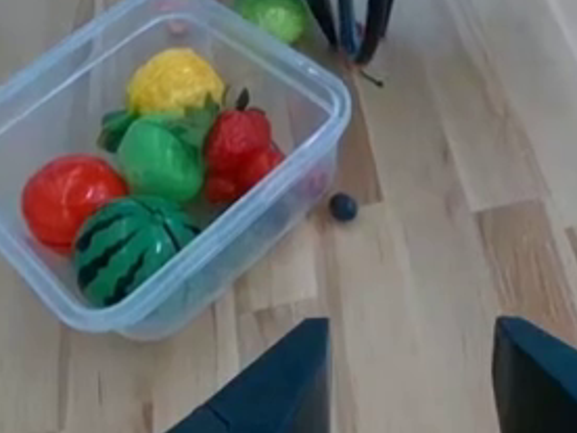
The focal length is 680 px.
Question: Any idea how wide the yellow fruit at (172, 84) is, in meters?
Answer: approx. 0.053 m

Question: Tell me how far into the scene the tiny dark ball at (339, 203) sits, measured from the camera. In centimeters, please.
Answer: approx. 38.0 cm

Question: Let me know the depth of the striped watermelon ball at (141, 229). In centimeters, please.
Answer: approx. 32.6 cm

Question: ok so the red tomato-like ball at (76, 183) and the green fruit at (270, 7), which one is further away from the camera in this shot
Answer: the green fruit

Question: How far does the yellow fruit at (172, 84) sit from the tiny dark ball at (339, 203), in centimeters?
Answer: approx. 12.1 cm

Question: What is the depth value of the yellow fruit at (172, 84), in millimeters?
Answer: approx. 394 mm

